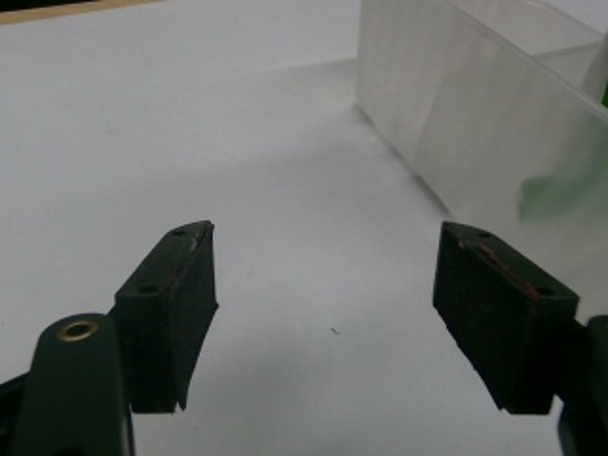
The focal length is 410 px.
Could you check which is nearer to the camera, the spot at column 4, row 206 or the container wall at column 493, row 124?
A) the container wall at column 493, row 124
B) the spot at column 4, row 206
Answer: A)
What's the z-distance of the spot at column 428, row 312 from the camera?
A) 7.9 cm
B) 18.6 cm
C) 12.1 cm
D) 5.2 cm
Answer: B)
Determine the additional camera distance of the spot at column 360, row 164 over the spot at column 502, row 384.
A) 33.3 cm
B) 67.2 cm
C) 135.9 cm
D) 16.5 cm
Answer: D)
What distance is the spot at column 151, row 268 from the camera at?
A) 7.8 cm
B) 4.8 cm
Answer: A)
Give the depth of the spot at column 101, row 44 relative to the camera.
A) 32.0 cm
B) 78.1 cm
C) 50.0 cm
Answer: A)
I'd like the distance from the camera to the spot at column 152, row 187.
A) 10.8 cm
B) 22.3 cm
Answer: B)
